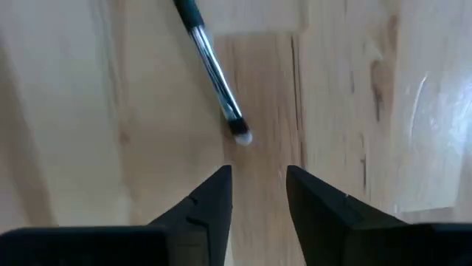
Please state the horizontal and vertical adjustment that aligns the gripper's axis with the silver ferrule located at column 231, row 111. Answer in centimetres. In gripper coordinates, pointing the fingers straight at the silver ferrule located at column 231, row 111 calls for a shift of 1.5 cm to the left and 2.4 cm up.
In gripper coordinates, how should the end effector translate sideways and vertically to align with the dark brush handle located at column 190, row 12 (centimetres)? It's 3.3 cm to the left and 6.9 cm up in the gripper's frame.
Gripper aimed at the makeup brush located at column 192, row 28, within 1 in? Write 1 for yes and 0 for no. 0
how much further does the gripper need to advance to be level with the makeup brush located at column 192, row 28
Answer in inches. Around 0.8 in to go.
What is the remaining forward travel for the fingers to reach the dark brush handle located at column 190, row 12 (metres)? The dark brush handle located at column 190, row 12: 0.022 m.
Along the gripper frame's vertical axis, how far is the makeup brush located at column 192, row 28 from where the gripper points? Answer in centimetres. The up/down offset of the makeup brush located at column 192, row 28 from the tool axis, in gripper coordinates, is 6.2 cm up.
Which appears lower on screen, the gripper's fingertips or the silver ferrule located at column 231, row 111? The gripper's fingertips are lower in the image.
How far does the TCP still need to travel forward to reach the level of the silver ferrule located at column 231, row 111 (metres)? 0.016 m forward.
